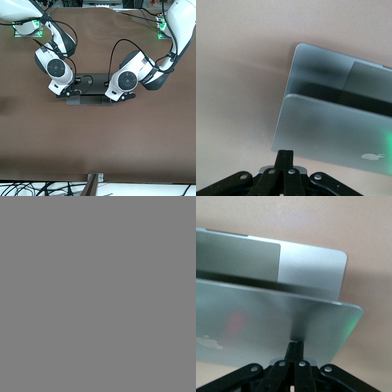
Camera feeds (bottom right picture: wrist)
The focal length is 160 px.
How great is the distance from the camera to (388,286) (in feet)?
0.676

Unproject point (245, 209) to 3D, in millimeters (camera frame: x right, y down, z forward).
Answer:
(-59, -104, 198)

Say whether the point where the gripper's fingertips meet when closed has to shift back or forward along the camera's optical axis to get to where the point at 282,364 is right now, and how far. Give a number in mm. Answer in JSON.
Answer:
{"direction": "back", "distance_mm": 47}

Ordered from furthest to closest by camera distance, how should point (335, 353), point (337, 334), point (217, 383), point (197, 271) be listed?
1. point (197, 271)
2. point (335, 353)
3. point (337, 334)
4. point (217, 383)

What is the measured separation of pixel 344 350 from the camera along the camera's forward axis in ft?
0.811

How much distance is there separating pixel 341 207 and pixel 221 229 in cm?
15.3

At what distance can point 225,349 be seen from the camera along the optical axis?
192 millimetres

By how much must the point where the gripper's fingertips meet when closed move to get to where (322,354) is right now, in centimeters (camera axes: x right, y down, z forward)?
(2.8, 0.6, 0.6)

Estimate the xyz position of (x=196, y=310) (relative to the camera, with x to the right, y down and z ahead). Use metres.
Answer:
(-0.086, 0.015, 0.147)

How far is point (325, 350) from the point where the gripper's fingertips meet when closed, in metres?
0.031

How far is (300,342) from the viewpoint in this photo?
15.7 centimetres

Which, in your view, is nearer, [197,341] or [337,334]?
[337,334]

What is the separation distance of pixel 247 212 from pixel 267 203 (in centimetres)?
2.8

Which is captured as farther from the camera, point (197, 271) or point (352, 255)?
point (197, 271)

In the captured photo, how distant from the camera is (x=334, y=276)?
0.202 meters

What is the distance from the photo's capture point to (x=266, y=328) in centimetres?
15.2

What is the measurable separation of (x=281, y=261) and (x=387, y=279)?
14.5 cm

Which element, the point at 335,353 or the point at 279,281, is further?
the point at 279,281

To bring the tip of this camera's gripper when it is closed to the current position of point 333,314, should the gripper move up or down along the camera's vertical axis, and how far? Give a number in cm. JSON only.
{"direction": "up", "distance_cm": 4.3}

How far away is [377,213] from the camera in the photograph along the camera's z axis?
0.181 m

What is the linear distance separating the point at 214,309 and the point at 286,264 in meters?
0.100

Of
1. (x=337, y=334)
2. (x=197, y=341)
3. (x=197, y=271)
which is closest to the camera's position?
(x=337, y=334)

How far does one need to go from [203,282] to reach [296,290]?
11.4cm

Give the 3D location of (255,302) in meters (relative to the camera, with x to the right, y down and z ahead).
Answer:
(-0.031, 0.007, 0.132)

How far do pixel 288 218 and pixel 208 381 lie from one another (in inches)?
12.23

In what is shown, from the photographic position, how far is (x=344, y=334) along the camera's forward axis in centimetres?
14.5

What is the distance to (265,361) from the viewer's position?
0.642 ft
